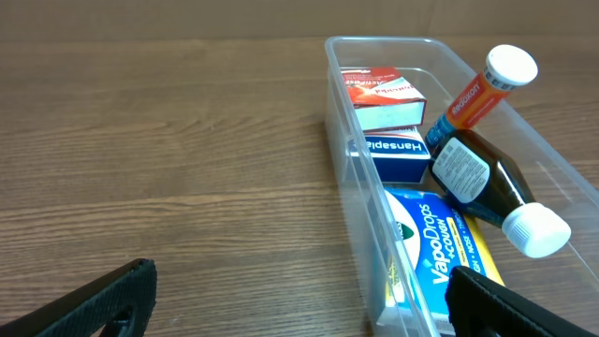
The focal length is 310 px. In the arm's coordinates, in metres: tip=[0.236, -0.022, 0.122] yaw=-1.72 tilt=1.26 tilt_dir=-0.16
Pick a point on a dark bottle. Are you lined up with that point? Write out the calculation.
Dark bottle: pixel (477, 173)
Going straight down, the gripper lands: below the picture
Offset right in the picture ≈ 0.135 m
Offset up in the picture ≈ 0.114 m
Picture right, in the arm's axes = (cos(yaw), sin(yaw)) = (cos(-1.72), sin(-1.72)) = (-0.149, -0.989)
Picture up, in the arm's axes = (-sin(yaw), cos(yaw)) = (0.989, -0.149)
Move = offset right × picture right + offset up × picture up = 0.135 × (-0.149, -0.989) + 0.114 × (0.989, -0.149) = (0.093, -0.151) m
Goal = tip + move = (0.236, -0.022) + (0.093, -0.151) = (0.329, -0.173) m
Length of the move = √(0.093² + (-0.151)²) = 0.177 m
Lined up (within 0.02 m)? 0.177 ≥ 0.02, so no
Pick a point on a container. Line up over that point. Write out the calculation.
Container: pixel (554, 280)
Going straight down, the gripper lands: below the picture
Offset right in the picture ≈ 0.212 m
Offset up in the picture ≈ 0.068 m
Picture right, in the arm's axes = (cos(yaw), sin(yaw)) = (cos(-1.72), sin(-1.72)) = (-0.149, -0.989)
Picture up, in the arm's axes = (-sin(yaw), cos(yaw)) = (0.989, -0.149)
Move = offset right × picture right + offset up × picture up = 0.212 × (-0.149, -0.989) + 0.068 × (0.989, -0.149) = (0.036, -0.220) m
Goal = tip + move = (0.236, -0.022) + (0.036, -0.220) = (0.272, -0.242) m
Length of the move = √(0.036² + (-0.220)²) = 0.223 m
Already lined up (within 0.02 m)? 0.223 ≥ 0.02, so no
